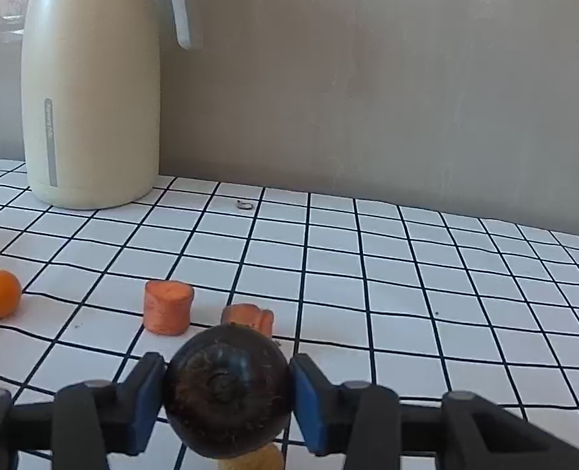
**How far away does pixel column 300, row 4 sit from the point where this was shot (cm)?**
It's roughly 44.8 cm from the lens.

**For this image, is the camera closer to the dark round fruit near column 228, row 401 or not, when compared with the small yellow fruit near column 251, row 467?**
Yes.

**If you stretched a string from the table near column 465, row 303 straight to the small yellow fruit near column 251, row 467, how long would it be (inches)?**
Roughly 9.2 in in a straight line.

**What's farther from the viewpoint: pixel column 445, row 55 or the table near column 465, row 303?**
Probably pixel column 445, row 55.

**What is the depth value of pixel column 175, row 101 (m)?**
Approximately 0.497 m.

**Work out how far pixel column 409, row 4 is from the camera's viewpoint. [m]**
0.440 m.

